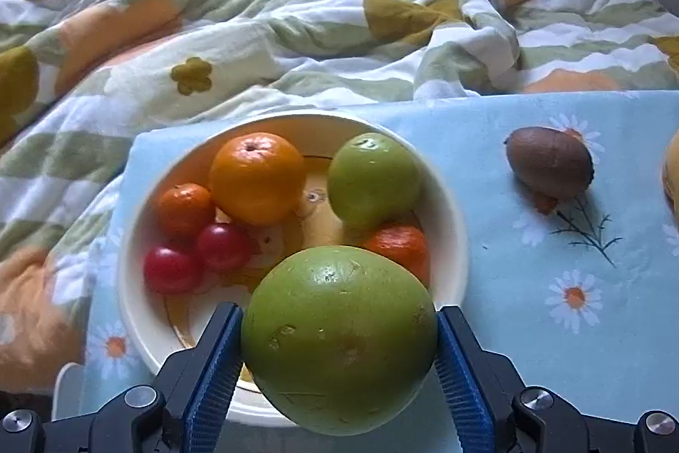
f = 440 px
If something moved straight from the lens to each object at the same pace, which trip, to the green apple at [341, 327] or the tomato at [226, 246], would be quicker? the green apple
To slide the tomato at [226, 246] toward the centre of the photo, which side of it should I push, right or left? left
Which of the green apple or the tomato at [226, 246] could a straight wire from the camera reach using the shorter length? the green apple
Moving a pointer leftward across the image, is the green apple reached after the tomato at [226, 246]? no
